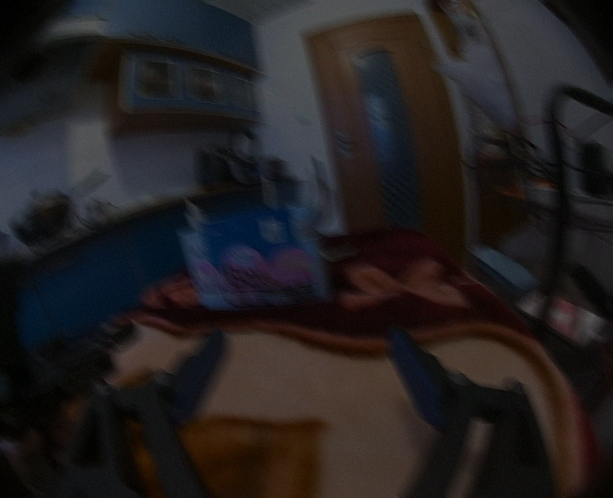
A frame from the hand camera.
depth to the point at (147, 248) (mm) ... 700
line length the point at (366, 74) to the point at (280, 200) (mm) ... 1042
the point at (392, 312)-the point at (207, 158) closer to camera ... point at (392, 312)
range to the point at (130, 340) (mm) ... 160
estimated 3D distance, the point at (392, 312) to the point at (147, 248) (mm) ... 818
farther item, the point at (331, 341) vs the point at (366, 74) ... point at (366, 74)
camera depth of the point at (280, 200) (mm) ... 1447
